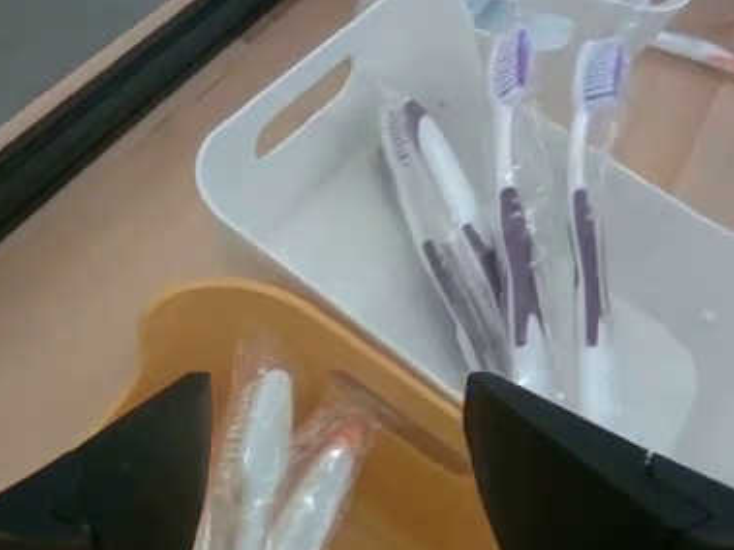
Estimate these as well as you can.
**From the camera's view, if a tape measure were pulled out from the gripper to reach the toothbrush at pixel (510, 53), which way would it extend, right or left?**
right

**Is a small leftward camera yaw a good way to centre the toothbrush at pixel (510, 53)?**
no

